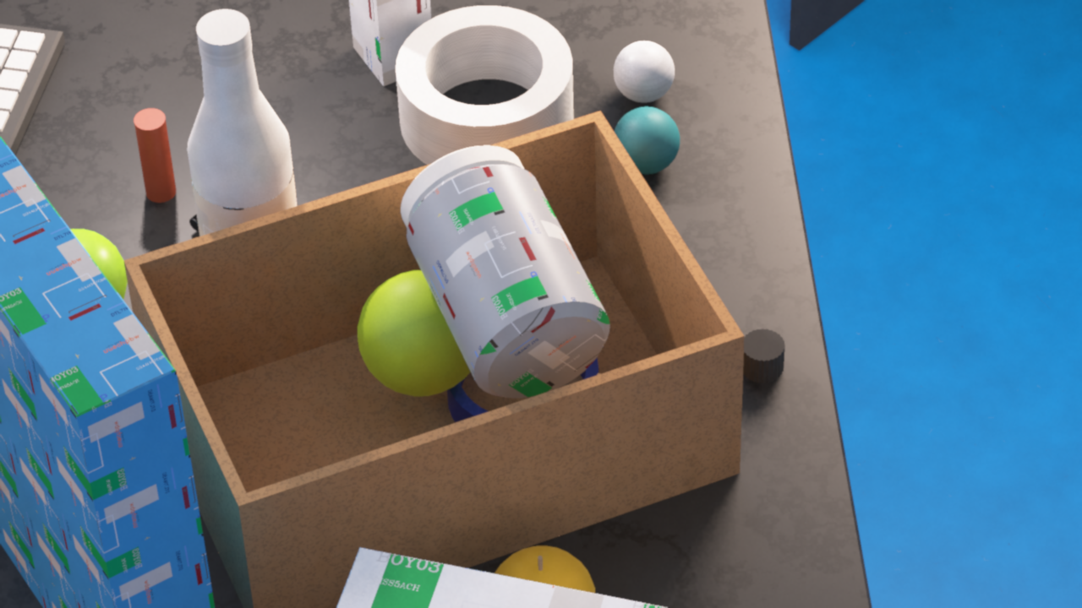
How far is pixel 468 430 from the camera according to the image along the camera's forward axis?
1.768m

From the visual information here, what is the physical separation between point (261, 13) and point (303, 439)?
0.385 meters

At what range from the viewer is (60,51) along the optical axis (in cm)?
215.5

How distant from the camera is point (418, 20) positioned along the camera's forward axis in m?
2.104

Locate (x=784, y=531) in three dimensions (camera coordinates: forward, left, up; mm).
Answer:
(1865, -140, -132)

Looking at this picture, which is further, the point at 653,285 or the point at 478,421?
the point at 653,285

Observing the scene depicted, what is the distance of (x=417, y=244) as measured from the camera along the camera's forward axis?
184.0 cm

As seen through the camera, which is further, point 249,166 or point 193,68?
point 193,68

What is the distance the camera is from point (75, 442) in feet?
5.184

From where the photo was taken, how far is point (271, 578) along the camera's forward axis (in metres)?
1.787

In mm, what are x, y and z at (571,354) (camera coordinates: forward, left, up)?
(1813, -17, -28)

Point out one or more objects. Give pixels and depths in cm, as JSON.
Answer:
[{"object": "cylinder", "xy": [155, 154], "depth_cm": 202.9}]

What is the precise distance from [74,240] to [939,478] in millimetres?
1420

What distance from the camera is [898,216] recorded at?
313.5 centimetres

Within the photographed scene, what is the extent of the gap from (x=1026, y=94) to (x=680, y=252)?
146.4 centimetres

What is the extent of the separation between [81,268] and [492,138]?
47.3 centimetres

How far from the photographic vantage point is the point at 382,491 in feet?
5.821

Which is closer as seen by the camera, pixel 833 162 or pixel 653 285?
pixel 653 285
